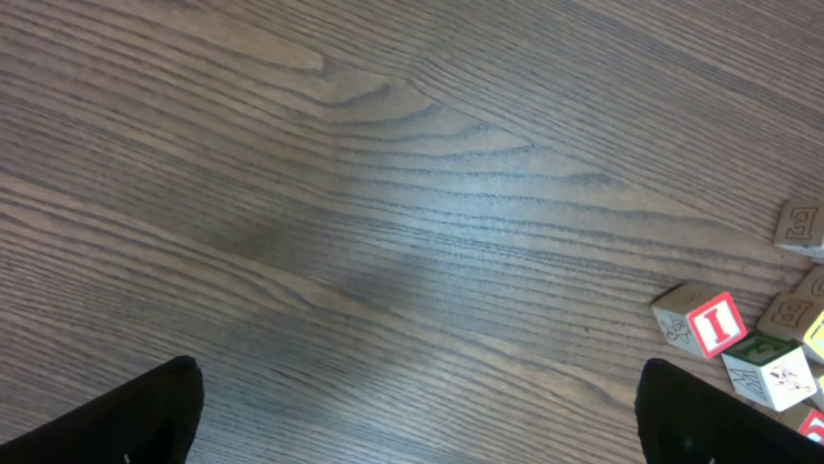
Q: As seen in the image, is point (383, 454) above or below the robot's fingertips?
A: Below.
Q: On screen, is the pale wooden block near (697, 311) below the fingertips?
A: No.
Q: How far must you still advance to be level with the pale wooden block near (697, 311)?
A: 12.1 cm.
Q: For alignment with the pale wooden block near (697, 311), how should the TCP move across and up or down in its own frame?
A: 16.1 cm right; 7.1 cm down.
